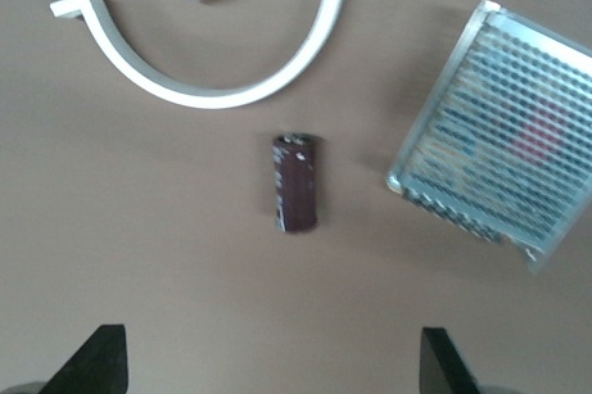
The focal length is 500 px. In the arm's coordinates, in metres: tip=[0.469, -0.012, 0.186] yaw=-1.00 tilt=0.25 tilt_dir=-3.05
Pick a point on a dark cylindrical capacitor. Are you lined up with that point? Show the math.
Dark cylindrical capacitor: pixel (293, 150)
Where the gripper would land: (320, 173)
Gap right in the image ≈ -0.016 m
Gap up in the image ≈ 0.022 m
Image right, in the arm's axes = (cos(yaw), sin(yaw)) = (cos(-1.00), sin(-1.00)) = (0.540, -0.841)
Image up, in the arm's axes = (-sin(yaw), cos(yaw)) = (0.841, 0.540)
Move = gap right * image right + gap up * image up = -0.016 * (0.540, -0.841) + 0.022 * (0.841, 0.540) = (0.010, 0.025) m
Goal = tip + move = (0.469, -0.012) + (0.010, 0.025) = (0.479, 0.013) m
Distance to move = sqrt(0.010^2 + 0.025^2) = 0.027 m
Lined up (within 0.02 m)? 0.027 >= 0.02, so no
